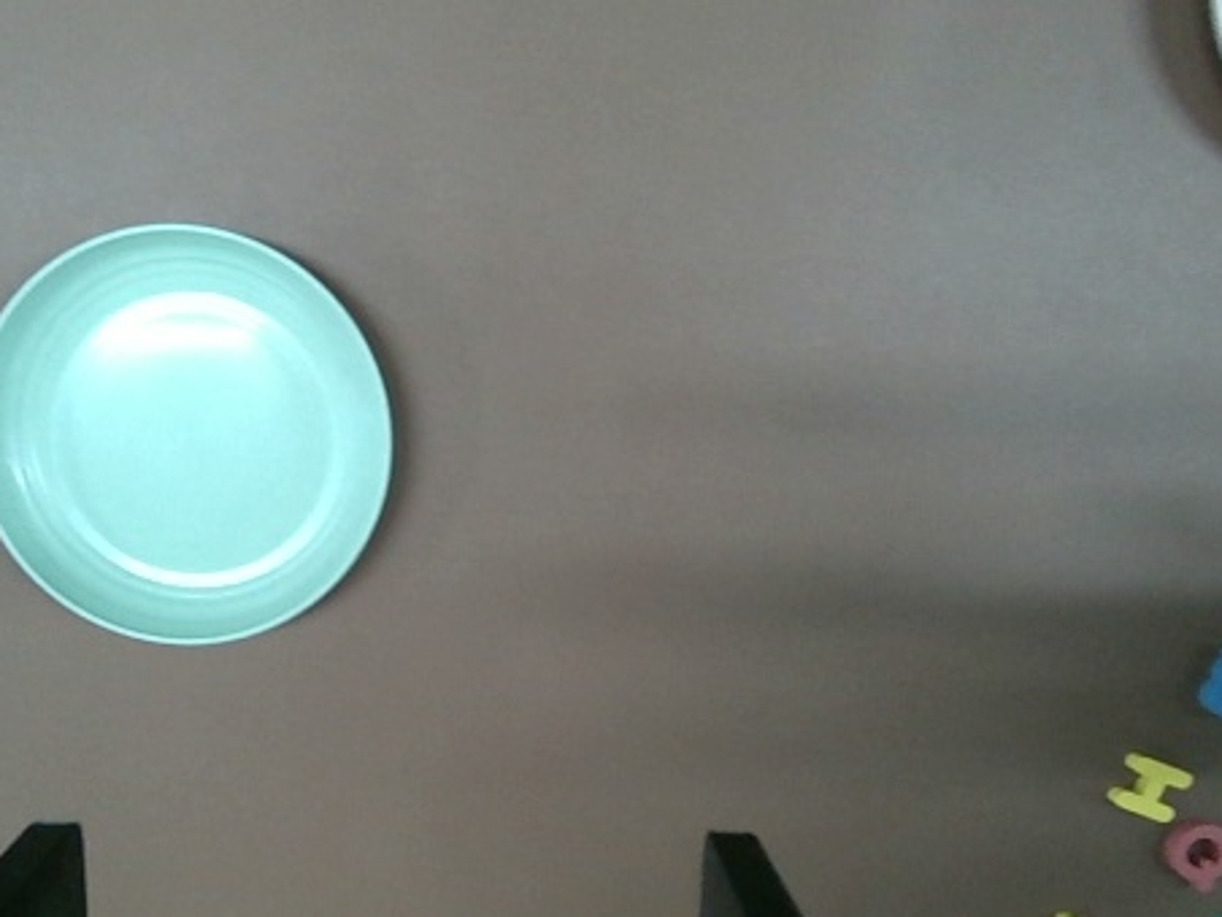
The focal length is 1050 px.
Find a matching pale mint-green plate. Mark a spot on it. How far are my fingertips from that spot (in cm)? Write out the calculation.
Where the fingertips would meet: at (396, 883), depth ≈ 16.4 cm
Matching pale mint-green plate: at (179, 436), depth ≈ 51.2 cm
Ahead = object depth − fingertip depth = 51.2 − 16.4 = 34.8 cm
Right of the fingertips ≈ -12.8 cm
Down from the fingertips ≈ -8.7 cm
Straight-line distance = √(ahead² + right² + down²) = √(34.8² + (-12.8)² + (-8.7)²) = 38.1 cm
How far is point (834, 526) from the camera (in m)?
0.525
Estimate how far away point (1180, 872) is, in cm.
55.2
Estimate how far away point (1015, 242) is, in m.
0.501
